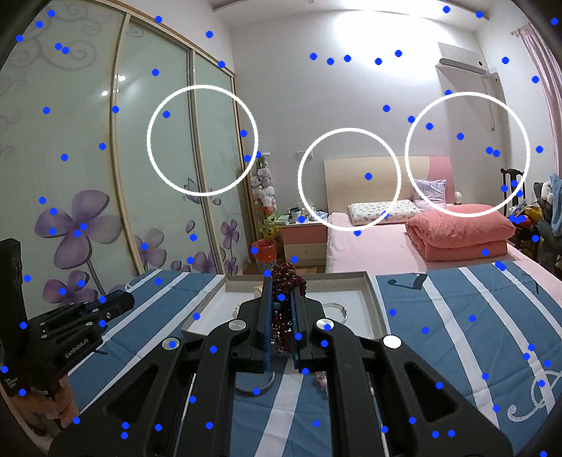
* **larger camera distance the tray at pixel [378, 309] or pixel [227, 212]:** pixel [227, 212]
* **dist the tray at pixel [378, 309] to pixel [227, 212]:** 1.8 meters
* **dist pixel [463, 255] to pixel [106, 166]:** 1.9 meters
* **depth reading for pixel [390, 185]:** 2.0 meters
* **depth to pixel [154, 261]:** 1.1 meters
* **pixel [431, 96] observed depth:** 1.7 meters
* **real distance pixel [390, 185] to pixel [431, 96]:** 1.2 meters
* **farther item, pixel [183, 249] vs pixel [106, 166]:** pixel [183, 249]
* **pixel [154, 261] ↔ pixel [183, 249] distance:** 0.3 meters
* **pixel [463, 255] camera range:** 0.9 meters
